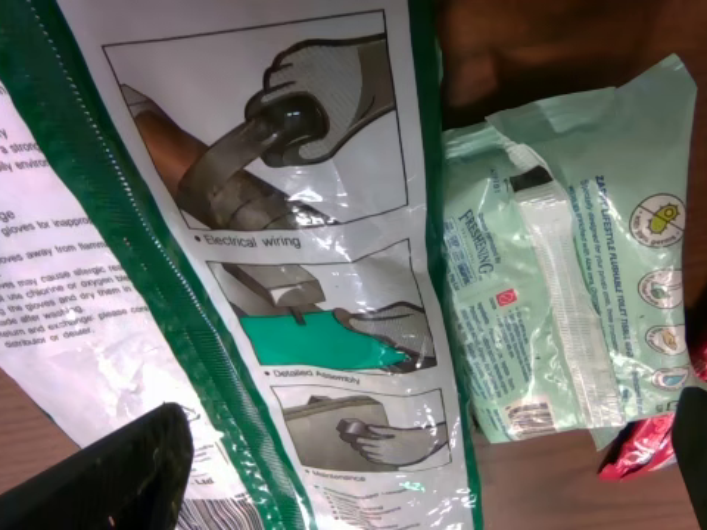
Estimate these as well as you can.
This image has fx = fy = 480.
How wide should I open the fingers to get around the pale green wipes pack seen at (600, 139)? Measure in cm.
5.6

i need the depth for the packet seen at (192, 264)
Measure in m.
0.115

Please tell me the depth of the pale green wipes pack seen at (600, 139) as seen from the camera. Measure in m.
0.108

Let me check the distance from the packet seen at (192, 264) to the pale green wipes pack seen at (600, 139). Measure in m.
0.100

